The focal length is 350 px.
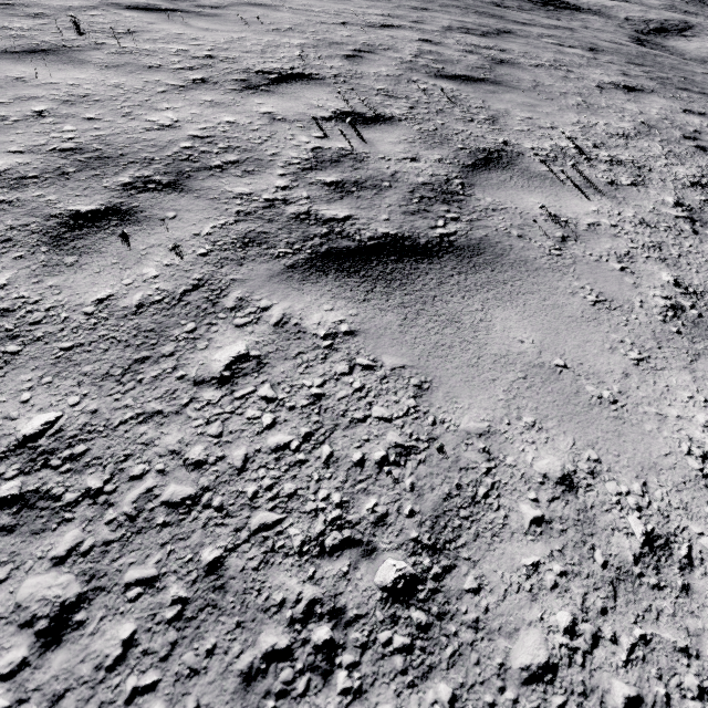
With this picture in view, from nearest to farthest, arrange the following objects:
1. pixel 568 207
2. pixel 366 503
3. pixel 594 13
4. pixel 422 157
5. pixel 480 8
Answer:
pixel 366 503 → pixel 568 207 → pixel 422 157 → pixel 480 8 → pixel 594 13

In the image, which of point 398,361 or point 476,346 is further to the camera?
point 476,346

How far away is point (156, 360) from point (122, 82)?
120 inches

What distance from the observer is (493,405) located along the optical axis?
1.27 meters

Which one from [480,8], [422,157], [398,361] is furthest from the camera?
[480,8]

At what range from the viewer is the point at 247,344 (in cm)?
131

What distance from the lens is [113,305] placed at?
4.42 ft

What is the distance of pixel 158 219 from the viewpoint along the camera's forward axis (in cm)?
170

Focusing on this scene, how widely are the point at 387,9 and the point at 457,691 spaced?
10935 mm

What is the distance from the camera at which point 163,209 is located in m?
1.79

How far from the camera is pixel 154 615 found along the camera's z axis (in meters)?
0.81

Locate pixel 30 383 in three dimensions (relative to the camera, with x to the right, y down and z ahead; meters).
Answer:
(-1.02, 0.09, 1.12)

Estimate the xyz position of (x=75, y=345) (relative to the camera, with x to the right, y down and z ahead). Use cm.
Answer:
(-96, -3, 122)

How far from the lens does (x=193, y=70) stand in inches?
130

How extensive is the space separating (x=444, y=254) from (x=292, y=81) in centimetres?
278

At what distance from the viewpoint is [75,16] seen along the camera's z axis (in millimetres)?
4168

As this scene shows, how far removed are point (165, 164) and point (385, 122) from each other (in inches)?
74.9

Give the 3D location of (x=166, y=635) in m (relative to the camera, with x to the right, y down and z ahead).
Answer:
(-0.42, 0.63, 0.79)

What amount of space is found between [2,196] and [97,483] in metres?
1.67

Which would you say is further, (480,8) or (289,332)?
(480,8)

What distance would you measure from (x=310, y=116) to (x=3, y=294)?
2.49m

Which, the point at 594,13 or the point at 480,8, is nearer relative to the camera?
the point at 480,8

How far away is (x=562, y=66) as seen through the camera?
19.8 feet
